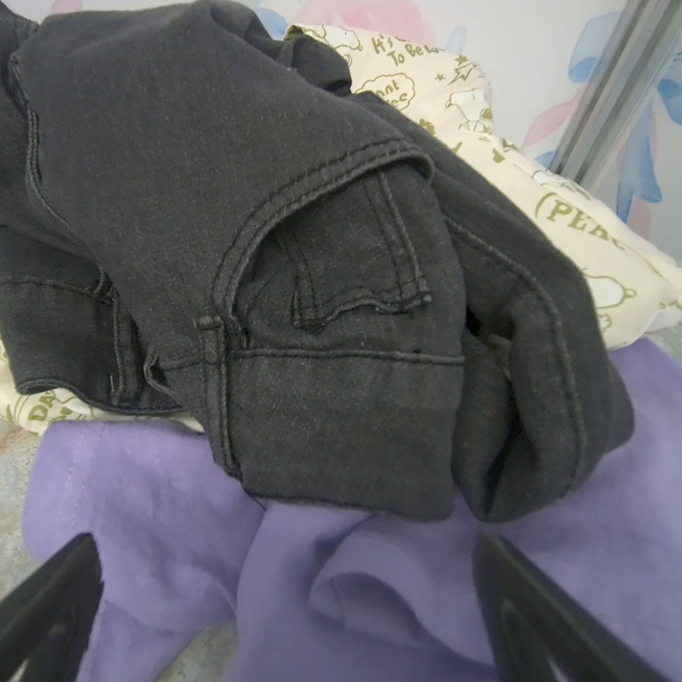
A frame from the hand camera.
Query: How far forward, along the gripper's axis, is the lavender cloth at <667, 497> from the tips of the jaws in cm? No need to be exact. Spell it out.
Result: Four centimetres.
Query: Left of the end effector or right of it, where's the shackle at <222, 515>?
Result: Shackle not visible.
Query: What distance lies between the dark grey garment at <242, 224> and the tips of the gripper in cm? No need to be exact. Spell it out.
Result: Ten centimetres.
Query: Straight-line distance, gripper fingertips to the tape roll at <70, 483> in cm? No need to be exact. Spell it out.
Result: Can't see any tape roll.
